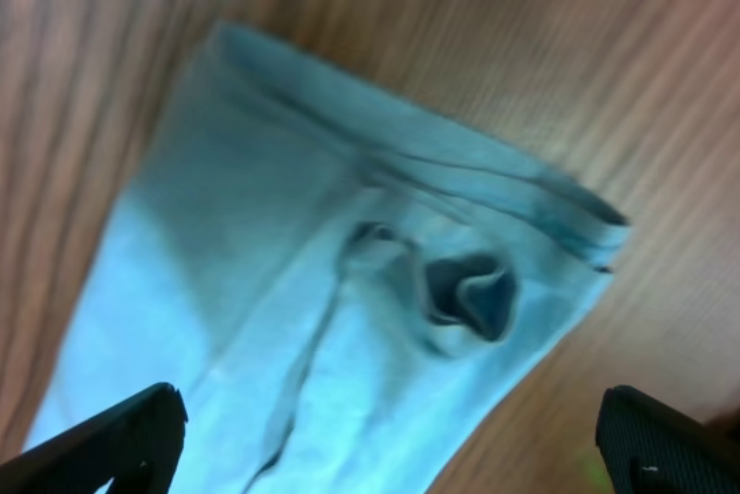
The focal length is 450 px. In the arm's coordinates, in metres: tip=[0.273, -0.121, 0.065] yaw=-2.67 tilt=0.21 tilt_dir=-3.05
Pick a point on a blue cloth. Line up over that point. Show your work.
Blue cloth: pixel (354, 258)
Going straight down, the gripper lands at: (353, 253)
Error right in the picture ≈ 0.000 m
Error up in the picture ≈ -0.002 m
Picture right, in the arm's axes = (cos(yaw), sin(yaw)) = (cos(-2.67), sin(-2.67)) = (-0.891, -0.454)
Picture up, in the arm's axes = (-sin(yaw), cos(yaw)) = (0.454, -0.891)
Move = error right × picture right + error up × picture up = 0.000 × (-0.891, -0.454) + (-0.002) × (0.454, -0.891) = (-0.001, 0.002) m
Target = tip + move = (0.273, -0.121) + (-0.001, 0.002) = (0.272, -0.119) m
Distance to move = √((-0.001)² + 0.002²) = 0.002 m
Lined up to begin with (within 0.02 m)? 0.002 < 0.02, so yes
